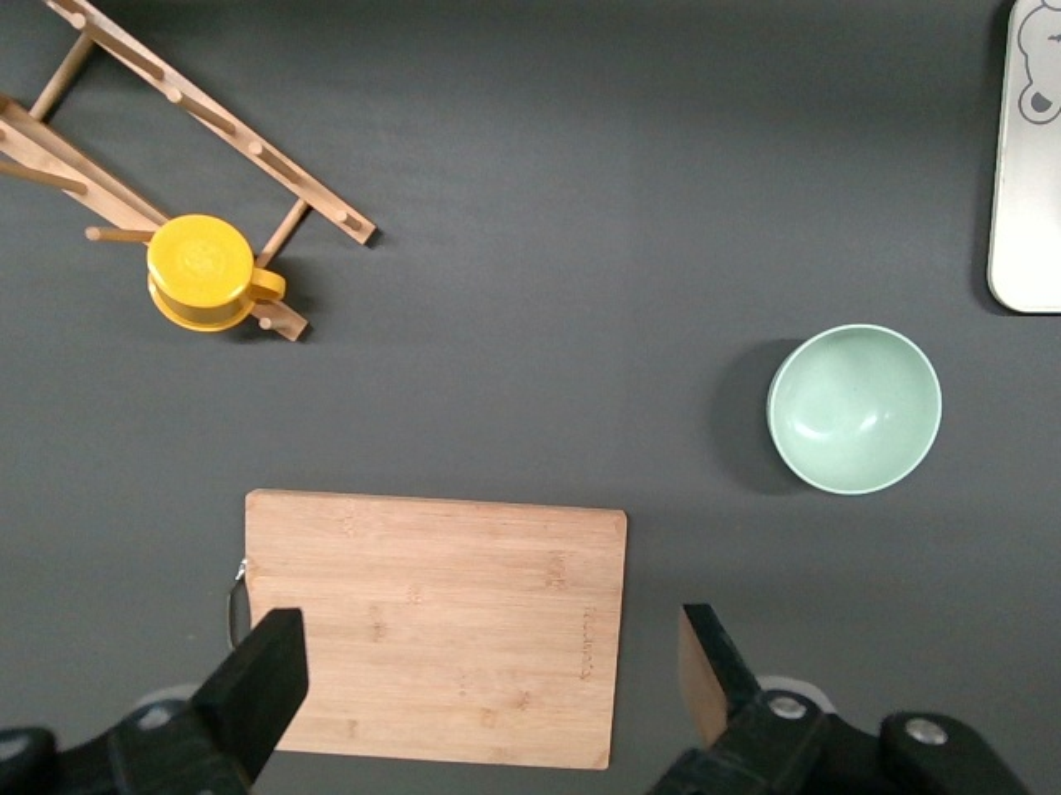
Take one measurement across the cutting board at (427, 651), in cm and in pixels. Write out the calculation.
Physical size ≈ 23.9 cm
Edge pixels: (421, 757), (437, 501)
Size in pixels = sqrt((437 - 421)^2 + (757 - 501)^2) = 256 px
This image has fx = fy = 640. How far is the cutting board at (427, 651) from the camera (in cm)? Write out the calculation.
Distance = focal length * physical size / size in pixels = 640 * 23.9 / 256 = 59.8 cm
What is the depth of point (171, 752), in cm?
9.4
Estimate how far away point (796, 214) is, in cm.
53.9
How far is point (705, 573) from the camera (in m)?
0.570
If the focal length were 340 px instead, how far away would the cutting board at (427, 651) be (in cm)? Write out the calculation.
Distance = focal length * physical size / size in pixels = 340 * 23.9 / 256 = 31.7 cm
